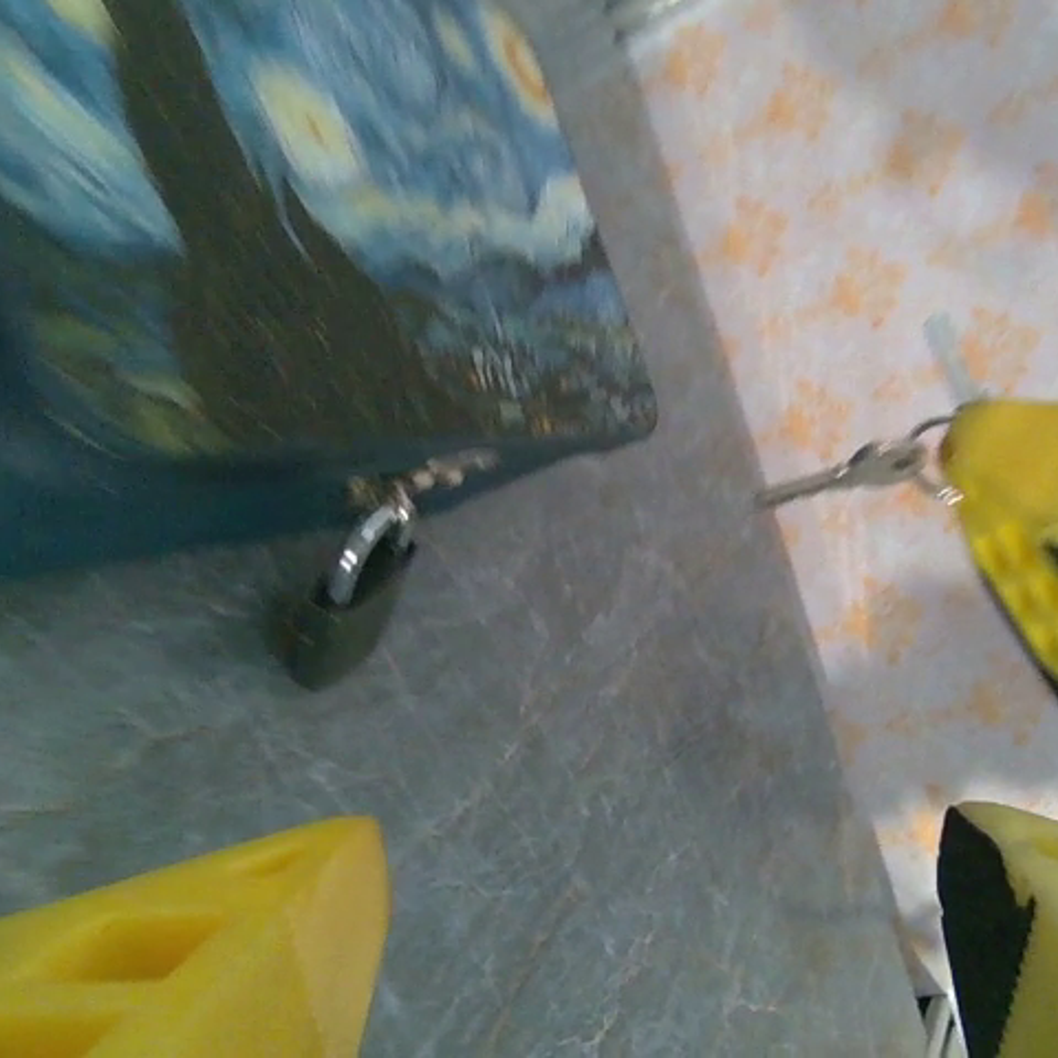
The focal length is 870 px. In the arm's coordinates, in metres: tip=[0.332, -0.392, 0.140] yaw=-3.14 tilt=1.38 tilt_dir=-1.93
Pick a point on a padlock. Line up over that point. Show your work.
Padlock: pixel (329, 629)
Where the gripper would land: (24, 988)
Offset right in the picture: about 0.018 m
Offset up in the picture: about 0.073 m
Picture right, in the arm's axes = (cos(yaw), sin(yaw)) = (cos(-3.14), sin(-3.14)) = (-1.000, -0.002)
Picture up, in the arm's axes = (-sin(yaw), cos(yaw)) = (0.002, -1.000)
Move = offset right * picture right + offset up * picture up = 0.018 * (-1.000, -0.002) + 0.073 * (0.002, -1.000) = (-0.018, -0.073) m
Goal = tip + move = (0.332, -0.392) + (-0.018, -0.073) = (0.314, -0.465) m
Length of the move = sqrt((-0.018)^2 + (-0.073)^2) = 0.075 m
Lined up to begin with (within 0.02 m)? 0.075 >= 0.02, so no
